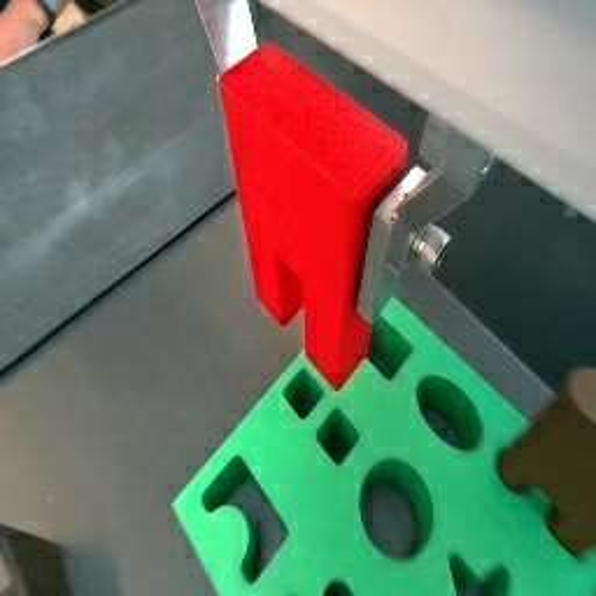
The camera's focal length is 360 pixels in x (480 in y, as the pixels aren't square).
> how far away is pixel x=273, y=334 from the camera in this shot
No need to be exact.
around 39 centimeters
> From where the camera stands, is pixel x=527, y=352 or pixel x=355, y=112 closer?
pixel x=355, y=112
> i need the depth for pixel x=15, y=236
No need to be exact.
around 40 centimeters
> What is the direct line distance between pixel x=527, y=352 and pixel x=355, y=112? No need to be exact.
around 32 centimeters
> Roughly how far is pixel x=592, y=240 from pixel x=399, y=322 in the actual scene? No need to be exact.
around 15 centimeters
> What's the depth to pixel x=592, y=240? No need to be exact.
around 27 centimeters
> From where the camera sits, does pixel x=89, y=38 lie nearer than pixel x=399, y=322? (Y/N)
N
